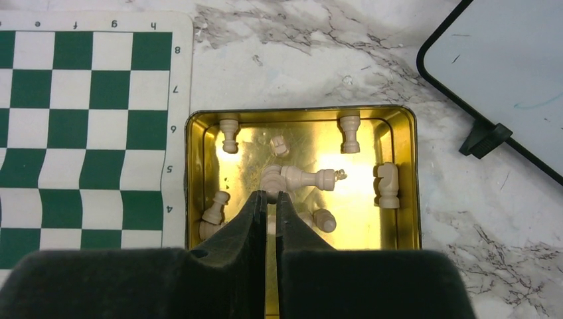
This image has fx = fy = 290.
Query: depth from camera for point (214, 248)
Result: approx. 7.6 centimeters
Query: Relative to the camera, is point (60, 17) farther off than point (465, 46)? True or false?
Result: true
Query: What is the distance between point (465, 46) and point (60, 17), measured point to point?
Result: approx. 35.6 centimeters
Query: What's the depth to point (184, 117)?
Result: approx. 26.3 centimeters
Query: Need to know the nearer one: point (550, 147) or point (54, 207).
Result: point (550, 147)
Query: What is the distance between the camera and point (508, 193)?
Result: approx. 25.7 centimeters
